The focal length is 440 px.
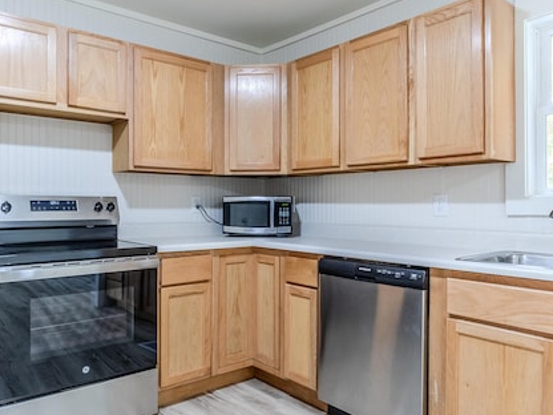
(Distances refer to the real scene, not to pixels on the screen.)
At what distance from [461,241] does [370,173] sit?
2.44 feet

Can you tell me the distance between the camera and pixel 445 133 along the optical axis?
2249mm

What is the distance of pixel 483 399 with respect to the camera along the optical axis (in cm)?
183

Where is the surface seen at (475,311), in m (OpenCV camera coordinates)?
(0.80, 0.42, 1.84)

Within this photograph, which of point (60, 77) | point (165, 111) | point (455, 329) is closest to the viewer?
point (455, 329)

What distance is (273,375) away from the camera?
9.45 ft

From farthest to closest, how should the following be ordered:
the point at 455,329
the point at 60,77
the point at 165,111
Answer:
1. the point at 165,111
2. the point at 60,77
3. the point at 455,329

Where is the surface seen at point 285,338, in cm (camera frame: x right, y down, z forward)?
(5, 79, 270)

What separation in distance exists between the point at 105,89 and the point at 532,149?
2335 millimetres

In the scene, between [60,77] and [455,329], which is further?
[60,77]

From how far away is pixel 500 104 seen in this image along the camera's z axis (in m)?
2.16

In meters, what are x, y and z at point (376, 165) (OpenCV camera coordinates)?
(0.57, -0.24, 2.57)

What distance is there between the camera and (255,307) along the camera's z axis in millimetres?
2888

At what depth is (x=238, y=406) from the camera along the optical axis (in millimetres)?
2581

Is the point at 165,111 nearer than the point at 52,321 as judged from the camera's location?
No

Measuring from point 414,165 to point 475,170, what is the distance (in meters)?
0.33

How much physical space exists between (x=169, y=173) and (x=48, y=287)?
3.74 ft

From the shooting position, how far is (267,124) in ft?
10.2

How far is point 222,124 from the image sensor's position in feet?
10.2

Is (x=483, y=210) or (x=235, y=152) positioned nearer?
(x=483, y=210)

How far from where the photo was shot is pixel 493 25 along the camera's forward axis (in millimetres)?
2110

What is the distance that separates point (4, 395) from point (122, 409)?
58cm

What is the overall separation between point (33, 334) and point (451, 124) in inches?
87.9
